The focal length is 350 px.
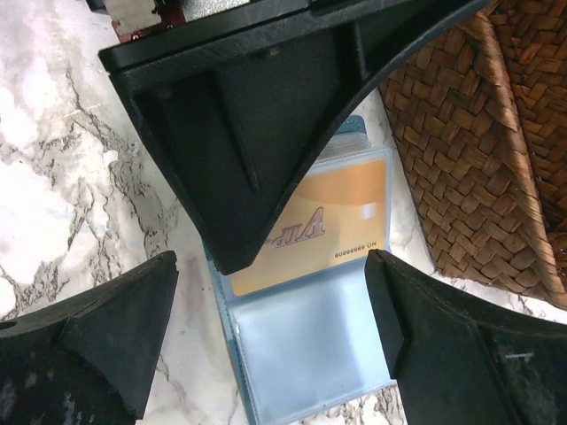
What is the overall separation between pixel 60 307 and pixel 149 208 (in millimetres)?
88

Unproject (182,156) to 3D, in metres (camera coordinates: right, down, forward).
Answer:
(-0.030, -0.017, 0.099)

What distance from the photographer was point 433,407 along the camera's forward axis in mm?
88

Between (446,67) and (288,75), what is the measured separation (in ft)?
0.307

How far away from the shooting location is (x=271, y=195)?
11.6 cm

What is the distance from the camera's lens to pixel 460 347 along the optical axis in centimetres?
7.4

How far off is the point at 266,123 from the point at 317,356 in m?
0.125

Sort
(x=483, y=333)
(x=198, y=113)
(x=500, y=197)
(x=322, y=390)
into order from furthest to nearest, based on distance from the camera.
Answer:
(x=322, y=390) → (x=500, y=197) → (x=198, y=113) → (x=483, y=333)

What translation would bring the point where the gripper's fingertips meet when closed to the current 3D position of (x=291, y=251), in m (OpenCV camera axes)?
(0.009, -0.002, 0.018)

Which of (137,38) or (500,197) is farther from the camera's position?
(500,197)

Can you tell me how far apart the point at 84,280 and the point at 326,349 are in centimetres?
12.4

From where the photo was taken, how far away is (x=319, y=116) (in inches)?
4.14

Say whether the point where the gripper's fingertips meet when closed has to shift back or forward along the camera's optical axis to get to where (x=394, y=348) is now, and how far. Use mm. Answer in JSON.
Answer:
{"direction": "back", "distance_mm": 31}

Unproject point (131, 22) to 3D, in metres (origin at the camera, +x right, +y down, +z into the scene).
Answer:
(-0.031, -0.039, 0.070)

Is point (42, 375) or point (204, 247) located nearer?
point (42, 375)

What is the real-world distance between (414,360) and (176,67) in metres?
0.101

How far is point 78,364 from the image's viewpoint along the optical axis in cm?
8.0

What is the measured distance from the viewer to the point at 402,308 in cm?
11.1

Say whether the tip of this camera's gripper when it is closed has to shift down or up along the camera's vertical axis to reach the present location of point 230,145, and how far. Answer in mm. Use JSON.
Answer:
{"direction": "up", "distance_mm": 40}

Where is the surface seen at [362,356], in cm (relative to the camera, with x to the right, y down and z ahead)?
(4.0, 7.3, 17.9)

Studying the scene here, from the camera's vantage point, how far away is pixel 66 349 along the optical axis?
7.6cm

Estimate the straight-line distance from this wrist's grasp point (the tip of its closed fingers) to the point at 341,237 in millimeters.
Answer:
42

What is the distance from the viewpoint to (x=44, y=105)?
16.0 centimetres

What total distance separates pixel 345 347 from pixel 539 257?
9.7 cm

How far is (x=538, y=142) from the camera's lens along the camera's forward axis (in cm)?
23.7

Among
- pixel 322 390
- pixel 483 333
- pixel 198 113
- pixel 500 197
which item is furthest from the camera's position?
pixel 322 390

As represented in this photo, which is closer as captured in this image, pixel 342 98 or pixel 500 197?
pixel 342 98
